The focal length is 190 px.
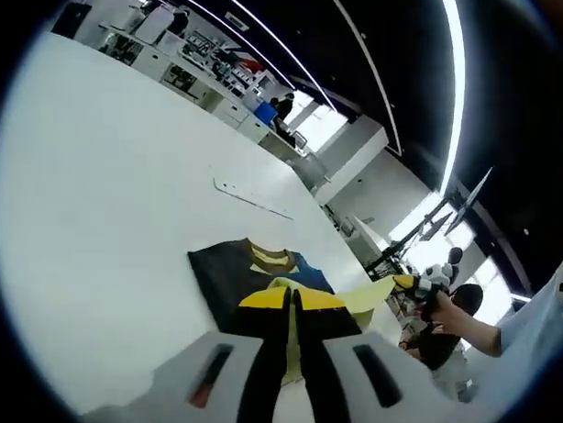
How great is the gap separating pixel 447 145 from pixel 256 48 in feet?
20.33

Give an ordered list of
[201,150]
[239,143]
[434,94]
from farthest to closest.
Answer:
[434,94]
[239,143]
[201,150]

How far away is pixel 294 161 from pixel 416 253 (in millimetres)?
3539

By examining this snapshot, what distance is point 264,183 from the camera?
2.228ft

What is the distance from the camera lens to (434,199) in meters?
3.78

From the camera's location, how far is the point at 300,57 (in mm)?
3951

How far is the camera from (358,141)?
414.1 cm

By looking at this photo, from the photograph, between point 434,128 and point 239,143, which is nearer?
point 239,143

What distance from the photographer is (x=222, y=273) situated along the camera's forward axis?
0.25 metres

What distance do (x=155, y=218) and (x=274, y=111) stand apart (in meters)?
2.61

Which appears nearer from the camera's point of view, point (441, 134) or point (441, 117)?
point (441, 117)

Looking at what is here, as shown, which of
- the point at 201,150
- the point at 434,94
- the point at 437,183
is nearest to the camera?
the point at 201,150

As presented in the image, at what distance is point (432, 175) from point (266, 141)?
13.437ft

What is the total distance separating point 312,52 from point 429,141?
10.838 ft

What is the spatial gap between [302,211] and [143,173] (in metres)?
0.59

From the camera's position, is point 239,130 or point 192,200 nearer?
point 192,200

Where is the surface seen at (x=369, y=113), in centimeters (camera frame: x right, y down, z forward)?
(219.4, -244.5, 401.4)

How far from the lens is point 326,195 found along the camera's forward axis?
480.1 centimetres

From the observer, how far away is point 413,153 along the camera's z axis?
3817 mm

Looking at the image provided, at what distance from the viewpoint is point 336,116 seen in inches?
213.21

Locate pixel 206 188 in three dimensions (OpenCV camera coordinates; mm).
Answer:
(-158, -47, 386)

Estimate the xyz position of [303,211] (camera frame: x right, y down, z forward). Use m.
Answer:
(0.087, 0.000, 0.776)

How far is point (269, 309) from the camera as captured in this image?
0.09 meters
